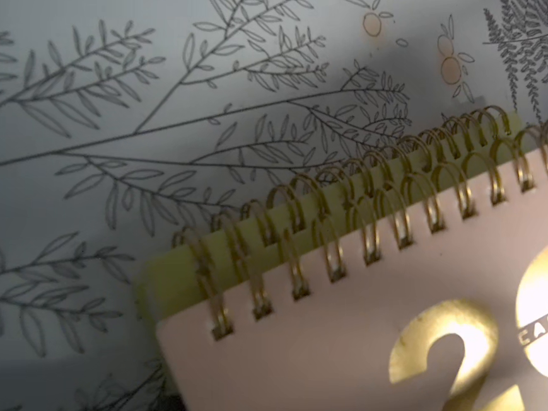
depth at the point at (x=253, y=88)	12.8 cm
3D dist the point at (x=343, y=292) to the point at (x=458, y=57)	12.4 cm
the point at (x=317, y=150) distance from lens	13.7 cm
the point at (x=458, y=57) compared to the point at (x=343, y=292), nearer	The point at (x=343, y=292)
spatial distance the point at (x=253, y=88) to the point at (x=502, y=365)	9.8 cm
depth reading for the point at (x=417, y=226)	9.3 cm
